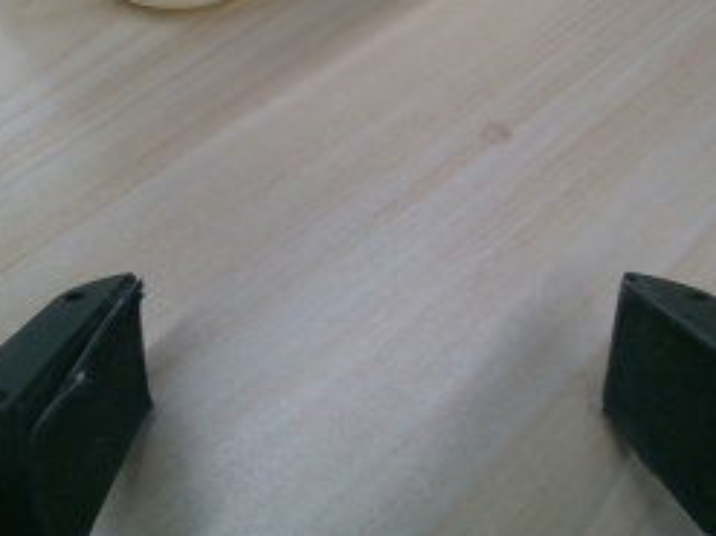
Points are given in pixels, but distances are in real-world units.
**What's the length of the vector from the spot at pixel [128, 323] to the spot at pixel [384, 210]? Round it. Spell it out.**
Two inches

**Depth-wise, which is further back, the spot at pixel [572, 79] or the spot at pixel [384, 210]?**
The spot at pixel [572, 79]

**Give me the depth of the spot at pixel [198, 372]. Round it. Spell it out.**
Four inches

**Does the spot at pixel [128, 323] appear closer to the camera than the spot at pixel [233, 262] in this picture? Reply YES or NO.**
YES

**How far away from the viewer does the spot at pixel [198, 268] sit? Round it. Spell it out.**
Four inches

